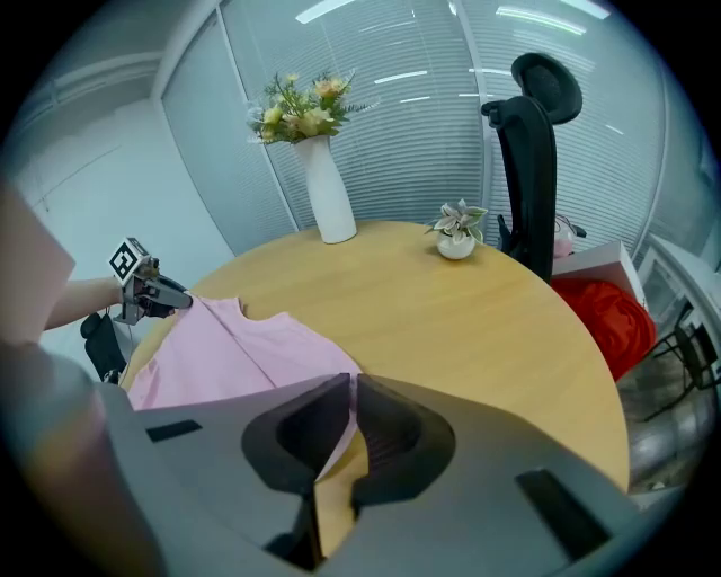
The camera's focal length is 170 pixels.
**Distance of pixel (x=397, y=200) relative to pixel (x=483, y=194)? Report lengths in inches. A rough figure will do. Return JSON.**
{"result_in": 16}

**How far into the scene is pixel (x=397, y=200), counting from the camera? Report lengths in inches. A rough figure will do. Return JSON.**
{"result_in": 30}

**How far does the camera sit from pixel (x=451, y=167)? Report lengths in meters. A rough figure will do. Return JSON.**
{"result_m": 0.57}

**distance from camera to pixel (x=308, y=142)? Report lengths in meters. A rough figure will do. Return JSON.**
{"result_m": 0.27}

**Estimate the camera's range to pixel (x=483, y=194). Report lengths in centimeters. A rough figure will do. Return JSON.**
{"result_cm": 58}

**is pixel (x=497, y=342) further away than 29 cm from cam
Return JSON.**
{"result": false}

